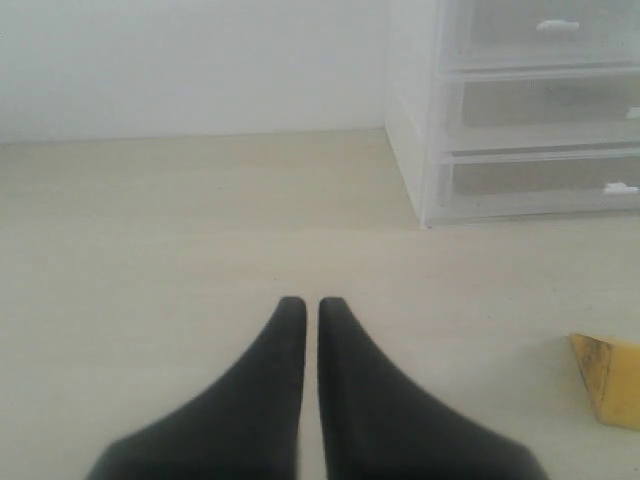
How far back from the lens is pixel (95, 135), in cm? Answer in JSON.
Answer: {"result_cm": 69.5}
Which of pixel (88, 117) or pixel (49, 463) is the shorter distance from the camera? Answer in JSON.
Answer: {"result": "pixel (49, 463)"}
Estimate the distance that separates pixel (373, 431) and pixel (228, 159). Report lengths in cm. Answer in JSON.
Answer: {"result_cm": 59.9}
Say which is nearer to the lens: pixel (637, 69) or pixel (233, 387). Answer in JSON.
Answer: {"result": "pixel (233, 387)"}
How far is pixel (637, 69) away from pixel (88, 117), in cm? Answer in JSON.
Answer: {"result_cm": 63.6}
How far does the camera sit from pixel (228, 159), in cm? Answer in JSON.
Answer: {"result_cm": 63.9}
